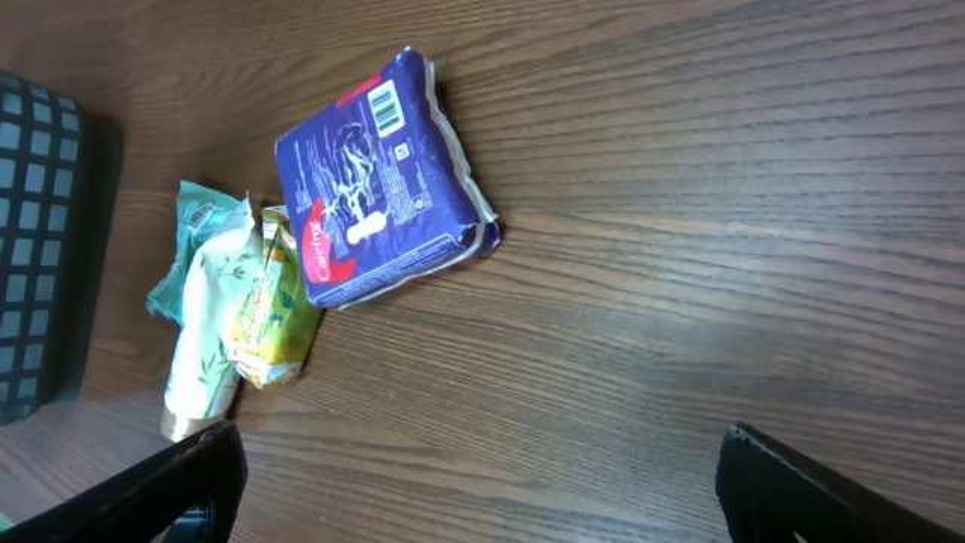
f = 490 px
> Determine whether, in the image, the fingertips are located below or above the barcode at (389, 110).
below
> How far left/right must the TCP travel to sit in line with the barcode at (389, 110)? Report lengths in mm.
left: 54 mm
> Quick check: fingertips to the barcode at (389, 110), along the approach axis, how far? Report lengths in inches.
9.1 in
